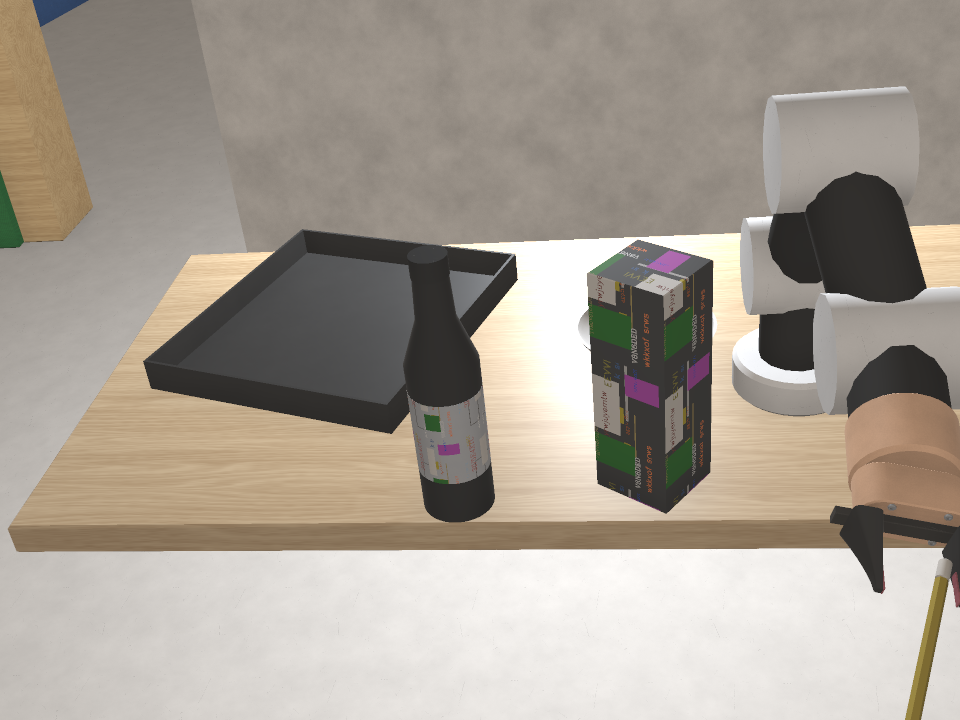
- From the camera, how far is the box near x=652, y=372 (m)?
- Roughly 0.876 m.
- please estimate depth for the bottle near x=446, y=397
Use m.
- Roughly 0.891 m.
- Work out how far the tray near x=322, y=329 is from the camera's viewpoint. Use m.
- Roughly 1.242 m.
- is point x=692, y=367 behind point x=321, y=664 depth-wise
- No.
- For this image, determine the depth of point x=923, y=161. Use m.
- Roughly 1.507 m.
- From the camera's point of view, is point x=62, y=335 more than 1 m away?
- Yes.
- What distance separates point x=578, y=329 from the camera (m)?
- Roughly 1.145 m.
